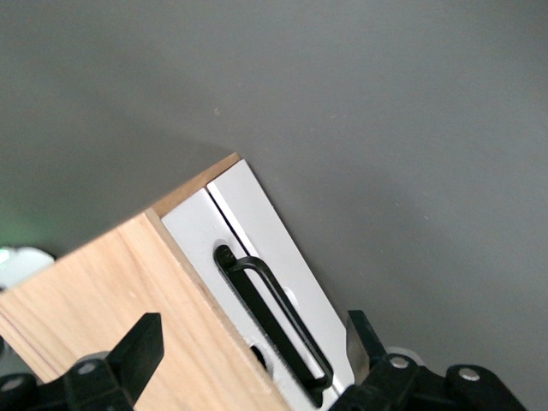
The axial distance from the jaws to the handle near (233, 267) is 14.4 cm.
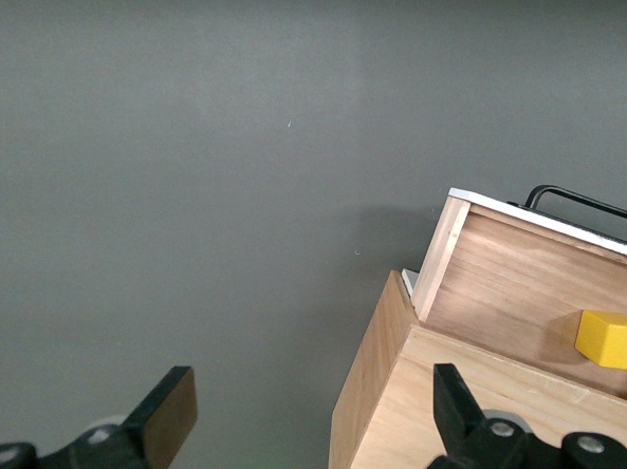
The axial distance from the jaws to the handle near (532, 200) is 27.8 cm.
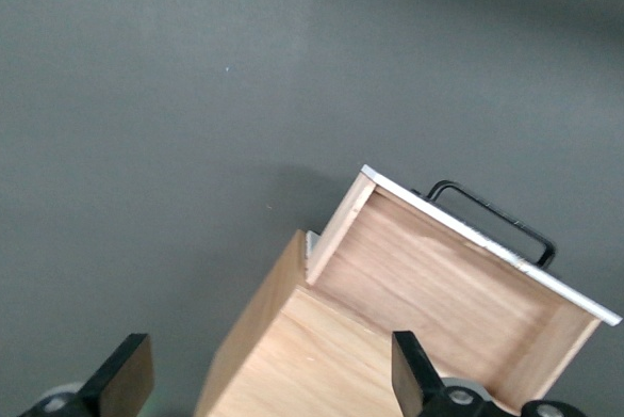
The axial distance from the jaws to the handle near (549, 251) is 32.0 cm.
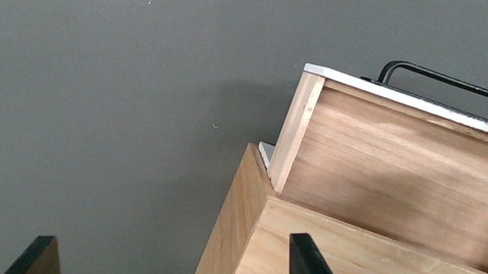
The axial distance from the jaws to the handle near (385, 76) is 27.0 cm.
